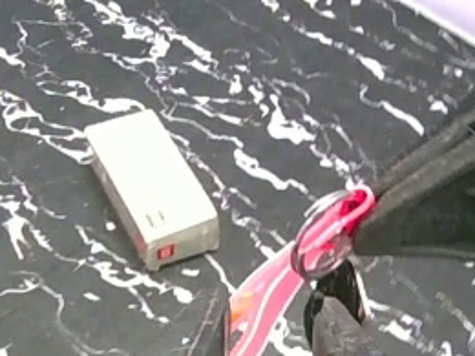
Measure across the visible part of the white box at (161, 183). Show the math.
Real span ≈ 6.1 cm
Endpoints: (113, 209), (191, 168)
Span in the image = √((191 − 113)² + (209 − 168)²) = 88 px
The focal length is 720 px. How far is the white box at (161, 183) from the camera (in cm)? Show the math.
Depth = focal length × real span ÷ span in the image = 720 × 6.1 ÷ 88 = 49.9 cm
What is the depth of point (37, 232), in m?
0.499
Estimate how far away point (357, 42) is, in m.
0.685
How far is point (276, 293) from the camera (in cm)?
20.9
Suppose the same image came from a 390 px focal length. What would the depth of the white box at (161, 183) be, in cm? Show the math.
Depth = focal length × real span ÷ span in the image = 390 × 6.1 ÷ 88 = 27.0 cm
